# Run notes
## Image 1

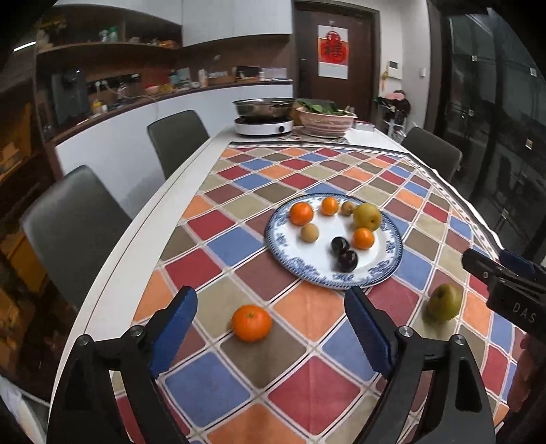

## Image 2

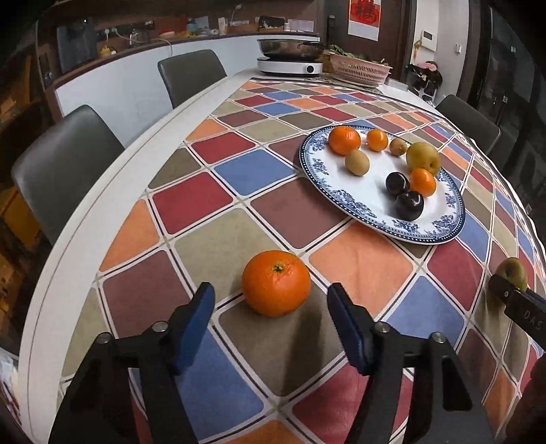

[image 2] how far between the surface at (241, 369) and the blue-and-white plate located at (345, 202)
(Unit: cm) 15.0 cm.
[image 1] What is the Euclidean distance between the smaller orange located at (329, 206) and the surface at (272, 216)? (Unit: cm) 9.9 cm.
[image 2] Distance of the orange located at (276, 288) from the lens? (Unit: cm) 10.8 cm.
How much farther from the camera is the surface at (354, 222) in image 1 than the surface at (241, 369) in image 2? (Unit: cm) 23.8 cm.
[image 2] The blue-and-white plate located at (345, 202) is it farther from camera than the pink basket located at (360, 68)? Nope.
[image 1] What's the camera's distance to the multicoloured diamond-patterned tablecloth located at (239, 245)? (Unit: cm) 31.5 cm.
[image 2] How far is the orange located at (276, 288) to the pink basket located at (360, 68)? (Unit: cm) 74.1 cm.
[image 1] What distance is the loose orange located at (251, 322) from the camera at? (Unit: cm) 18.9 cm.
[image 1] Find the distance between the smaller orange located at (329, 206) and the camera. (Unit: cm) 34.8 cm.
